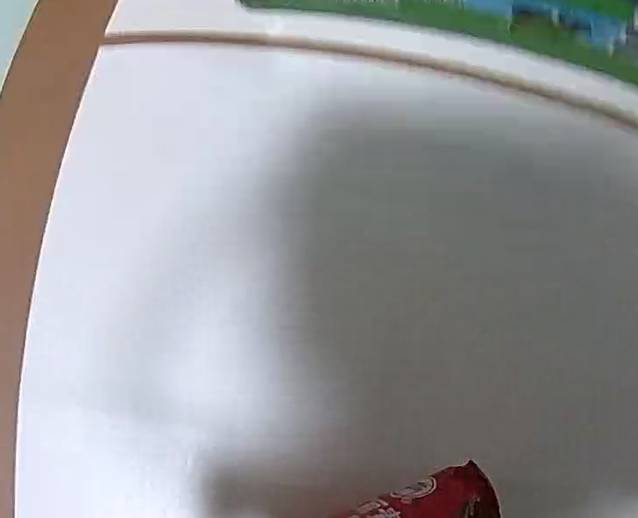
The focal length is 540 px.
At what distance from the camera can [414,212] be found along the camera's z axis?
0.141 meters

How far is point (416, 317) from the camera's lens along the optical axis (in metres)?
0.136

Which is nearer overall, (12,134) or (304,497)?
(304,497)

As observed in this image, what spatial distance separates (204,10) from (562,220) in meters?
0.123

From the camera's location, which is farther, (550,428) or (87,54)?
(87,54)

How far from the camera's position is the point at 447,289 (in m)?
0.137

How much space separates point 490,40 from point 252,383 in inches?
4.61

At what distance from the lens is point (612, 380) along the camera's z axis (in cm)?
13.1

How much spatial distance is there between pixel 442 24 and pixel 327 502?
13.5 centimetres

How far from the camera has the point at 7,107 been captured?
0.153m

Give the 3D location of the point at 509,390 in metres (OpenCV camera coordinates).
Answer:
(0.050, 0.033, 0.132)

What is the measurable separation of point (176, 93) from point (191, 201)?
0.035m

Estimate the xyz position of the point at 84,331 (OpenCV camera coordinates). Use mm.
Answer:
(-65, 17, 139)

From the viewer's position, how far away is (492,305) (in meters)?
0.136

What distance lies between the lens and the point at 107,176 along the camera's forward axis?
0.147 m

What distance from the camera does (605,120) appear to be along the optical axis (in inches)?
5.72

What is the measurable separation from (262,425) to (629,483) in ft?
0.346

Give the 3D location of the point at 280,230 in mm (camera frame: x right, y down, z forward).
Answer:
(-10, -8, 141)

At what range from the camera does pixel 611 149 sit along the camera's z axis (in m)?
0.143

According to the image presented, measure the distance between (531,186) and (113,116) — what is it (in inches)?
4.73
